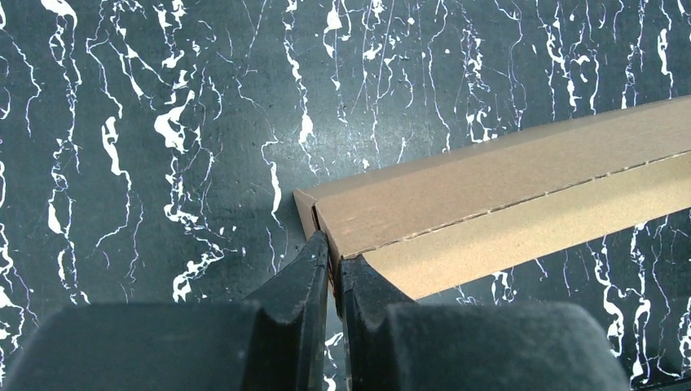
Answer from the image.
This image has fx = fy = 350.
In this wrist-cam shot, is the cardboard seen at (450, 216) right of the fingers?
yes

